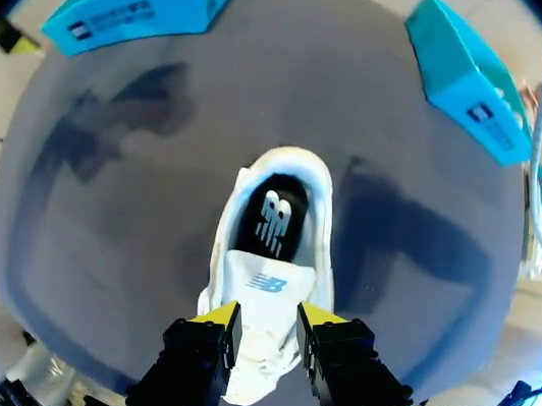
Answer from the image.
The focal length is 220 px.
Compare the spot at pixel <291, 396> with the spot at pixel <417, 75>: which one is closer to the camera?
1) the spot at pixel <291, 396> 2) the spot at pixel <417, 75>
1

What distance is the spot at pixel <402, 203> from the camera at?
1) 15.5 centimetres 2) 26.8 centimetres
2

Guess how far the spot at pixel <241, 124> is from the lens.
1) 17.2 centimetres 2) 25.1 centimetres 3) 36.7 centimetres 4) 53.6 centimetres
2

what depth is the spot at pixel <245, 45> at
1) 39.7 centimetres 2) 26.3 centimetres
2

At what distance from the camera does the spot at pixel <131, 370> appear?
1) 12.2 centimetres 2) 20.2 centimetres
2

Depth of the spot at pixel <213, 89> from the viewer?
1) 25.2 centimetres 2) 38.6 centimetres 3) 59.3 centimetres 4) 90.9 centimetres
1

